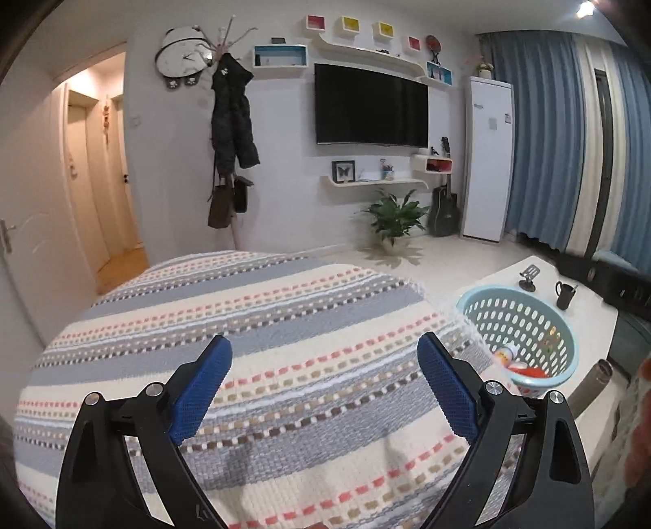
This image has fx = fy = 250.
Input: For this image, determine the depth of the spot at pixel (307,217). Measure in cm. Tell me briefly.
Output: The range from the camera to the spot at pixel (307,217) is 188.8 cm.
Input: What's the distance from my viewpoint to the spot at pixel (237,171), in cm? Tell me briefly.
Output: From the lens, the spot at pixel (237,171) is about 153.5 cm away.
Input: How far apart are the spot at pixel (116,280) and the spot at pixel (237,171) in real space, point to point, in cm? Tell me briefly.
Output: From the spot at pixel (116,280) to the spot at pixel (237,171) it is 170.3 cm.
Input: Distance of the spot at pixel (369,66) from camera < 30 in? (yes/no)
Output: No.
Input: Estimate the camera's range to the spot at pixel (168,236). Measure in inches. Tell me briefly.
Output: The depth of the spot at pixel (168,236) is 59.6 in.
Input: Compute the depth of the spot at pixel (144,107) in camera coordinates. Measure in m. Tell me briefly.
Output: Looking through the camera, the spot at pixel (144,107) is about 1.050 m away.
